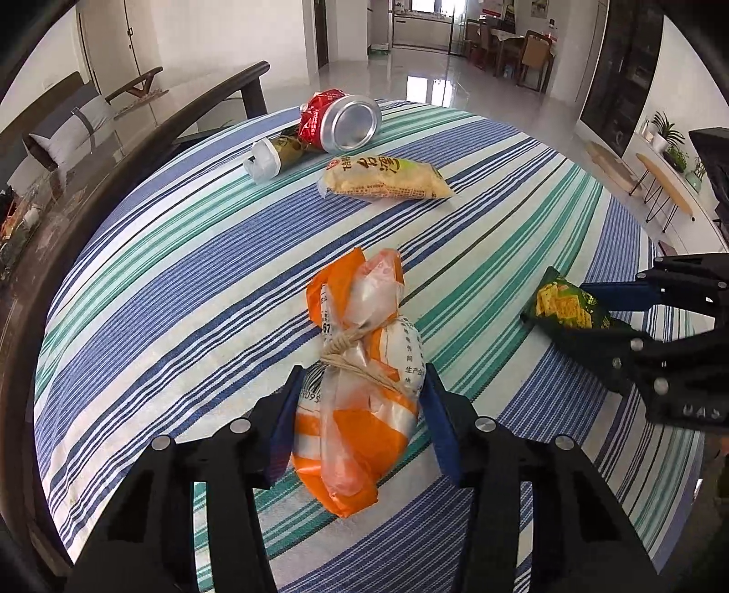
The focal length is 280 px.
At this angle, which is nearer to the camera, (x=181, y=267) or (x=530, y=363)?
(x=530, y=363)

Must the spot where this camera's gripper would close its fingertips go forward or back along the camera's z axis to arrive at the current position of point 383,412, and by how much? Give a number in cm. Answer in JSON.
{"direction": "back", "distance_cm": 4.2}

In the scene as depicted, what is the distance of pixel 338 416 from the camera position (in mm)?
84

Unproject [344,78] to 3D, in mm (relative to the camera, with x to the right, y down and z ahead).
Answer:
(-178, -2097, 1955)

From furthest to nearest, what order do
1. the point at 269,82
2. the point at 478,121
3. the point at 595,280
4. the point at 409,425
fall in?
the point at 269,82 → the point at 478,121 → the point at 595,280 → the point at 409,425

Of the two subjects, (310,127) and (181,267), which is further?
(310,127)

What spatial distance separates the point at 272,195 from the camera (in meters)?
0.199

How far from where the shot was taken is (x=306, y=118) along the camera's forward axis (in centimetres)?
19.4

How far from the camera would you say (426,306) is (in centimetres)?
14.6

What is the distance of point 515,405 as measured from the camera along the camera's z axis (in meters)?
0.116

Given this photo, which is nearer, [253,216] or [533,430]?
[533,430]

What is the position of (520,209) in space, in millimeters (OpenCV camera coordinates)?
(128, -79, 193)

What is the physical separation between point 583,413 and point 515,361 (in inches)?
2.17

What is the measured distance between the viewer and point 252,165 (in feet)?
0.632

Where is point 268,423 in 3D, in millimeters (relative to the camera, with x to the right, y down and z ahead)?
(-30, 37, 79)

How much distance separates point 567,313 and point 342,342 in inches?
4.76

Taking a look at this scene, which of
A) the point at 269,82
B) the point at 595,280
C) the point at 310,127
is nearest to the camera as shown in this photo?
the point at 595,280

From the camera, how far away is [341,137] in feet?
0.688

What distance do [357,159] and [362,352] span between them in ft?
0.432

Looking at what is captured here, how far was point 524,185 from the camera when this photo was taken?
0.214 metres

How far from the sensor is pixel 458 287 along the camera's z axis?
15.2cm

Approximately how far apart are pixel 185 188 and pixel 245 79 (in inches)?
19.48

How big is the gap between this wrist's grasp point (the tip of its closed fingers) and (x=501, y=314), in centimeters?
8.3

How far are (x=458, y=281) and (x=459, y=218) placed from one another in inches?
2.28

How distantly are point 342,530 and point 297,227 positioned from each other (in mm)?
175

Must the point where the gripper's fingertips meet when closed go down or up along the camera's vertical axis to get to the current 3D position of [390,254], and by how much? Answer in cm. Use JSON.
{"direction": "up", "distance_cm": 5.8}

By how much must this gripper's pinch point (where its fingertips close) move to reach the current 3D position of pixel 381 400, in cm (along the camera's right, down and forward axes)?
(0.6, -0.3, -3.9)
